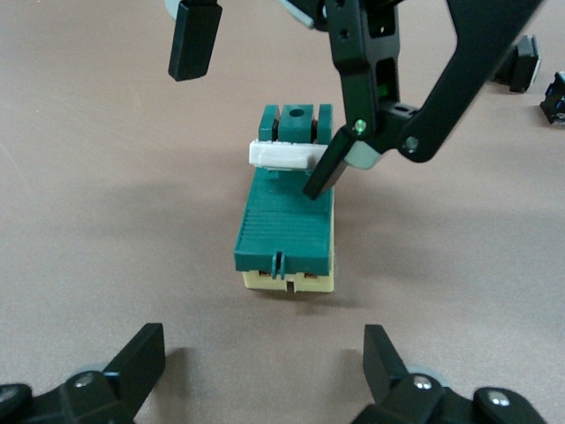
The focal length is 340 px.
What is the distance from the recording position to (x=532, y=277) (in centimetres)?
17.4

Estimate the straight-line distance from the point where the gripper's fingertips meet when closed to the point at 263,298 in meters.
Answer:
0.022

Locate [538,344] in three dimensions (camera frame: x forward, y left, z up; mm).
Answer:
(150, -112, -57)

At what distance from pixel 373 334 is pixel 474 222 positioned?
0.353 feet

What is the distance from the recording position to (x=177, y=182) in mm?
229

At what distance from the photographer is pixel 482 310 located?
16.2 cm

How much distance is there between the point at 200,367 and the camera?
145 mm

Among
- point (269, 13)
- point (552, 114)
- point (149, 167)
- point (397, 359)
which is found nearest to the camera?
point (397, 359)

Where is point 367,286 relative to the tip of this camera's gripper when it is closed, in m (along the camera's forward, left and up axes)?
(0.007, -0.052, 0.027)

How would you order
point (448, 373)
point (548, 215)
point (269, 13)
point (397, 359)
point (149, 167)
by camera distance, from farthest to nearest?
point (269, 13)
point (149, 167)
point (548, 215)
point (448, 373)
point (397, 359)

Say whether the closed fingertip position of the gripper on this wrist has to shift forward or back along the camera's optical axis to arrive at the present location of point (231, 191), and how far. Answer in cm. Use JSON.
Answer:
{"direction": "forward", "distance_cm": 5.8}

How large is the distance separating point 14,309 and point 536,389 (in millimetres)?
236

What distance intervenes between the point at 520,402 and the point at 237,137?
229 mm

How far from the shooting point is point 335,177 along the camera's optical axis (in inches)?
6.23

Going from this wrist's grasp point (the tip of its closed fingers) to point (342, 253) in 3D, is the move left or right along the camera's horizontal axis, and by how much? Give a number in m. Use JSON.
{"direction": "right", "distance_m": 0.042}

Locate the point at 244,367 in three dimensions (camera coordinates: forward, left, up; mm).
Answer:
(145, 18, -64)

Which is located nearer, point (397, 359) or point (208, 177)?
point (397, 359)

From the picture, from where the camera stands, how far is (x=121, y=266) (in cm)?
18.2

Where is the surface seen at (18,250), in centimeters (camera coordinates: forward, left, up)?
(19.0, 15.0, -1.9)

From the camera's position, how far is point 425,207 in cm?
21.0

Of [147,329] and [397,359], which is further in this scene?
[147,329]

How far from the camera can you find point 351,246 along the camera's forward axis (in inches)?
7.45

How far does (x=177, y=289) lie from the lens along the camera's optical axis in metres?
0.172

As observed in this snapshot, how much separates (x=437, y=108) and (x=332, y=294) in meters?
0.097

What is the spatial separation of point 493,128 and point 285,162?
0.202 meters

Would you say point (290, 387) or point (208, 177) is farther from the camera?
point (208, 177)

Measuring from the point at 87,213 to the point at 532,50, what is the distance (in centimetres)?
37.6
